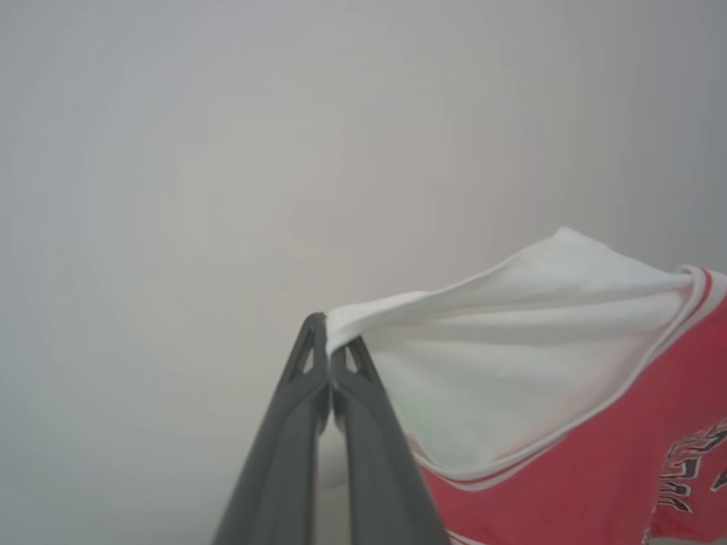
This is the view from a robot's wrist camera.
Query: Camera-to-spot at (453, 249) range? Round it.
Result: 46 cm from the camera.
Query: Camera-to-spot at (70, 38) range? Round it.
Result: 31 cm from the camera.
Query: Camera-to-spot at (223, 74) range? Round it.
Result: 34 cm from the camera.
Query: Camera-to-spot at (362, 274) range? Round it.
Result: 45 cm from the camera.
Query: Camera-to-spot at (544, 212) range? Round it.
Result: 46 cm from the camera.
